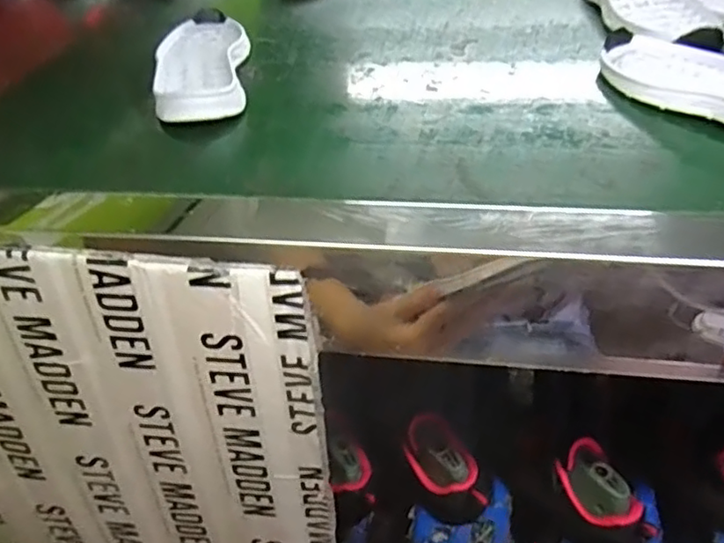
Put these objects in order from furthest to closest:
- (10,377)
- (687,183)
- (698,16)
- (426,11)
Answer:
1. (426,11)
2. (698,16)
3. (10,377)
4. (687,183)

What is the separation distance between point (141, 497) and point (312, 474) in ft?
0.50

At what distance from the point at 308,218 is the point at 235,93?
174 millimetres

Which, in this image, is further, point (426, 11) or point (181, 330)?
point (426, 11)

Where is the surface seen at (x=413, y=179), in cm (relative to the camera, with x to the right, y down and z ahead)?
(3.3, -5.8, 38.4)

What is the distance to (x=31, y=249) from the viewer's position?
0.36 meters

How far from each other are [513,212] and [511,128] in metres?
0.11

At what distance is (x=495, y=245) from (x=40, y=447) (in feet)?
1.23

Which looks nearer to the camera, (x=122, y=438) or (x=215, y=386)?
(x=215, y=386)

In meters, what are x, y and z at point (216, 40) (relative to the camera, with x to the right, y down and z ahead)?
(-0.140, -0.223, 0.589)

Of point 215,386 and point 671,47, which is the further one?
point 671,47

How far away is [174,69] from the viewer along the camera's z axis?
525 mm

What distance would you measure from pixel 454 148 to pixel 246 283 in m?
0.17

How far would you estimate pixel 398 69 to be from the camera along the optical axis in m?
0.51

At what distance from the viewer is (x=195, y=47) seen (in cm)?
57.6

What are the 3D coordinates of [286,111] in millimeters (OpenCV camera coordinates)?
(-59, -126, 478)

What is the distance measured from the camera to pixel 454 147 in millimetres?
408

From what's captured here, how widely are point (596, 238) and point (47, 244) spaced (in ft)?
1.02

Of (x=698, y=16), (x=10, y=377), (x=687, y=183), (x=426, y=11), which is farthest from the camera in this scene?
(x=426, y=11)

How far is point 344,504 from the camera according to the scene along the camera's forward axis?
2.002 ft

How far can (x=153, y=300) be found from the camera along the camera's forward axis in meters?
0.36

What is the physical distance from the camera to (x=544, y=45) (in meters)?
0.53

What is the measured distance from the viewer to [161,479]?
450mm
